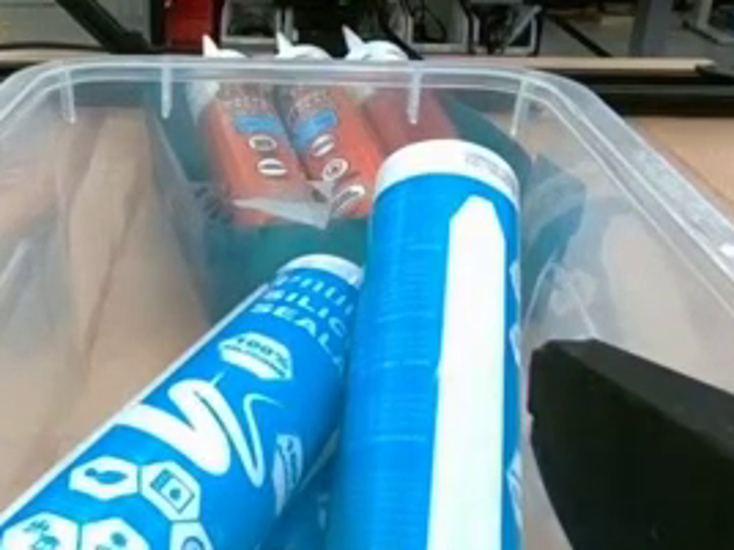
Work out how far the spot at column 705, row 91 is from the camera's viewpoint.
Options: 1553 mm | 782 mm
782 mm
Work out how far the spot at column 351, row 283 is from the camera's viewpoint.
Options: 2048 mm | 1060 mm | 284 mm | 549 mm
284 mm
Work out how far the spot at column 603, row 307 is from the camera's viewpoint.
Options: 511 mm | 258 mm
258 mm
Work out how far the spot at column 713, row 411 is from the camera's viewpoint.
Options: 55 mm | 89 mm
89 mm
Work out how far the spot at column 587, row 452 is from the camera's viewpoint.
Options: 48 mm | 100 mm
100 mm
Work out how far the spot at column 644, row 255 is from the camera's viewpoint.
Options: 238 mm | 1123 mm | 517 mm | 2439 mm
238 mm
